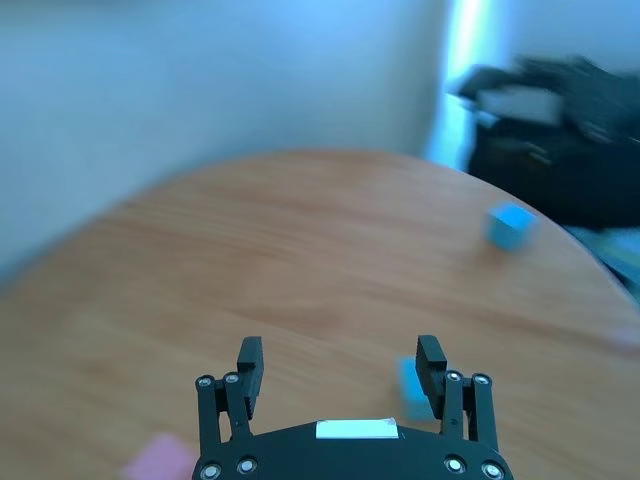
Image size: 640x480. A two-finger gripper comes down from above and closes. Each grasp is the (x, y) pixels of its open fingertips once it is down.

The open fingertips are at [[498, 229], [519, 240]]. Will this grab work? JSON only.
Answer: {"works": false, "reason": "too_narrow"}

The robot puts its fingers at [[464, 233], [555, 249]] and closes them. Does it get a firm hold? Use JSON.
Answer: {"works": true}

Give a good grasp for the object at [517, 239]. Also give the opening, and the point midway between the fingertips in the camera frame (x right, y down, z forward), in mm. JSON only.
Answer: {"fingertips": [[482, 220], [538, 250]], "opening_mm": 61, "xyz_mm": [190, -9, 384]}

